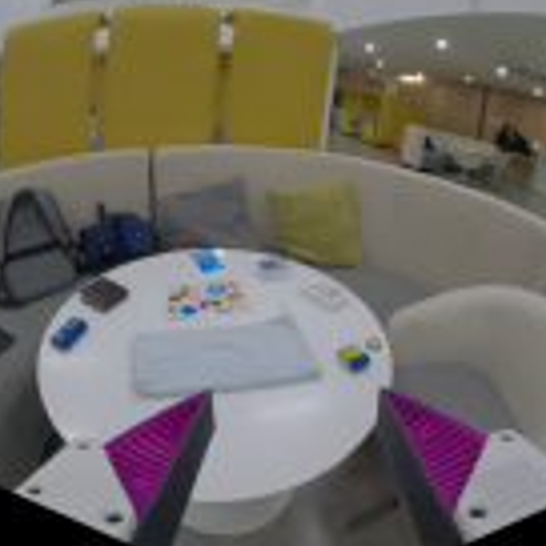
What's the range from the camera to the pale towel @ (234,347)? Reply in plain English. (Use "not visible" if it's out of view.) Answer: I'd say 0.728 m.
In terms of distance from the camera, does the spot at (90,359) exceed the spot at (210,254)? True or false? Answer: false
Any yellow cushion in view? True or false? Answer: true
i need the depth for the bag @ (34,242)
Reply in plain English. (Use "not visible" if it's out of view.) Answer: 1.213 m from the camera.
